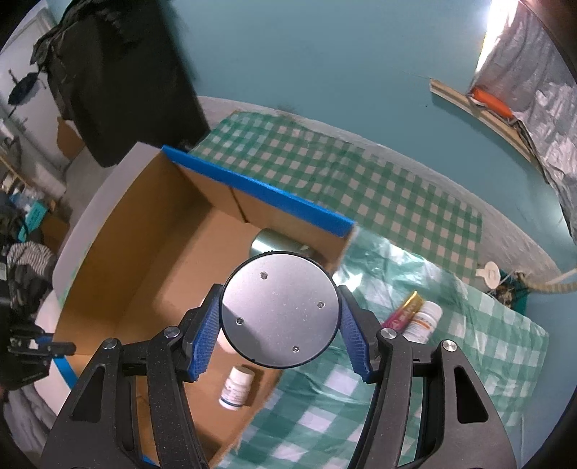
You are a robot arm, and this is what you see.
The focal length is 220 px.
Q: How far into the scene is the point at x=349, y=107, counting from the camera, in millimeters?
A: 625 mm.
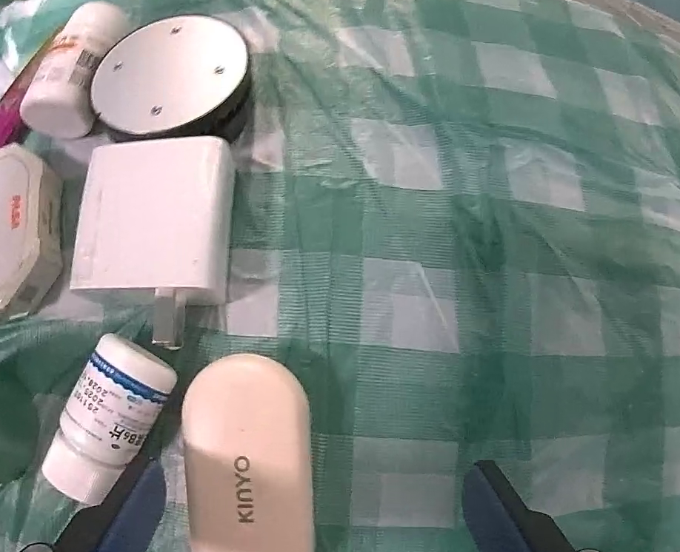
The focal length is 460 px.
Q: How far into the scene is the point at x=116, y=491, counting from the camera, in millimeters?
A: 80 mm.
